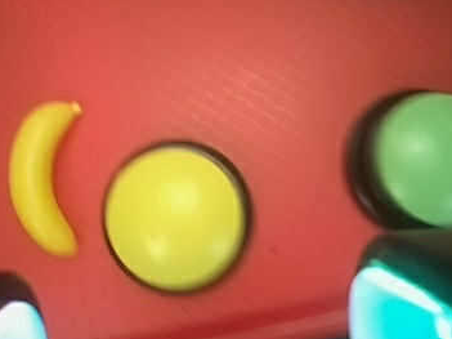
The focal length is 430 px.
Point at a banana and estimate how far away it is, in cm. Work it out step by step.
Location: (43, 175)
Endpoints: (41, 246), (46, 103)
Size in pixels = √((46 − 41)² + (246 − 103)²) = 143 px
Real size ≈ 8.1 cm
Depth = focal length × real size / size in pixels = 430 × 8.1 / 143 = 24.4 cm
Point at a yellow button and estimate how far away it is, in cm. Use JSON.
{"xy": [175, 214], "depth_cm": 21.8}
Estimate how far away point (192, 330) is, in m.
0.239
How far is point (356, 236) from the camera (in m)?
0.246
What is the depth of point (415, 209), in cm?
22.0
